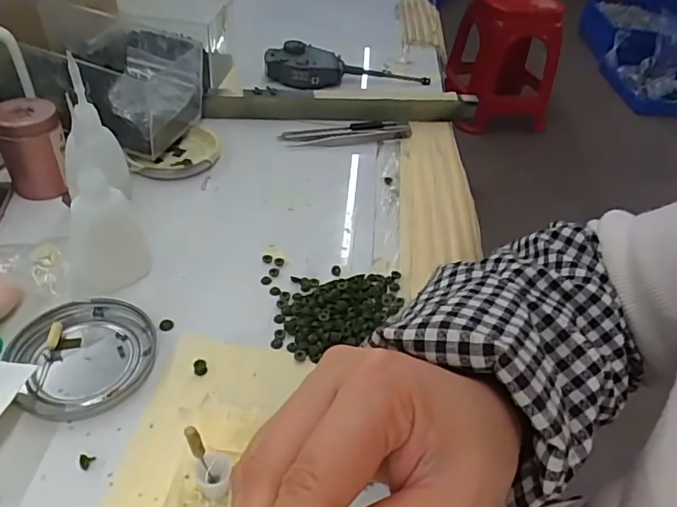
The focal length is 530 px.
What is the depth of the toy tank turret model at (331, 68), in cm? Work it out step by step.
Edge pixels: (283, 43), (429, 85)
Actual span ≈ 17.4 cm
Span in pixels = sqrt((429 - 283)^2 + (85 - 43)^2) = 152 px
Depth = focal length * actual span / span in pixels = 530 * 17.4 / 152 = 60.7 cm
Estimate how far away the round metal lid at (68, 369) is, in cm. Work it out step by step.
Edge pixels: (1, 359), (155, 359)
Actual span ≈ 8.8 cm
Span in pixels = 155 - 1 = 154 px
Depth = focal length * actual span / span in pixels = 530 * 8.8 / 154 = 30.3 cm
